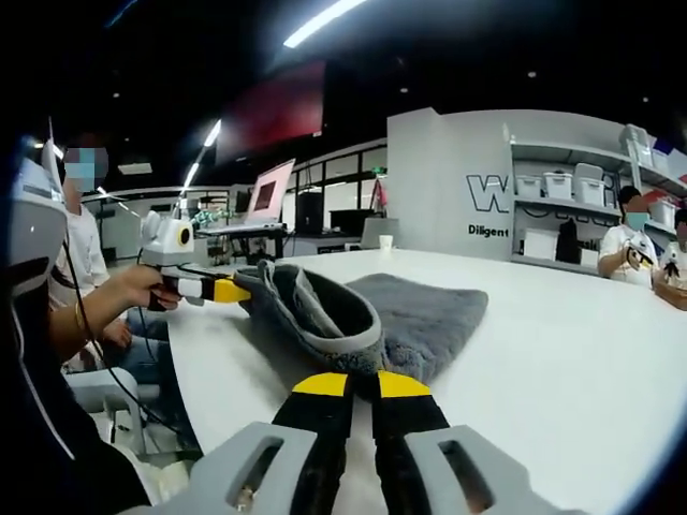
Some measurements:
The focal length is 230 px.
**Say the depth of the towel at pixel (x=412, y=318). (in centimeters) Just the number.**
26.4

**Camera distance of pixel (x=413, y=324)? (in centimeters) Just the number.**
24.5

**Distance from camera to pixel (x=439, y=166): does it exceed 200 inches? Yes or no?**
No.

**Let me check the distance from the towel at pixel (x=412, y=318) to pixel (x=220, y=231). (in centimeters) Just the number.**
60.3

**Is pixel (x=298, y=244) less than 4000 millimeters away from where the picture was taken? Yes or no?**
Yes.

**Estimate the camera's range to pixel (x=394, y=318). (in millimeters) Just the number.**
266

